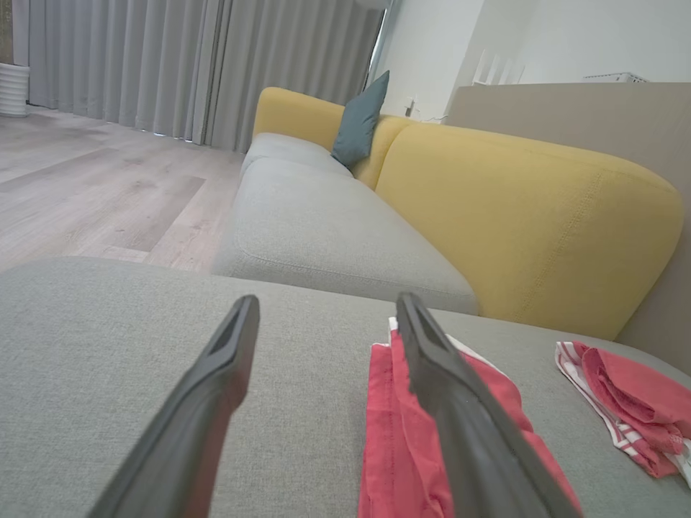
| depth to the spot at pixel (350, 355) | 36 centimeters |
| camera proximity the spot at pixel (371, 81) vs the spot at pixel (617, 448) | the spot at pixel (617, 448) |
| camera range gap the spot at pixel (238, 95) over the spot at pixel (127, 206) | 186 centimeters |
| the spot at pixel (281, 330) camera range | 37 centimeters |
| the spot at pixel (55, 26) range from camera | 285 centimeters |
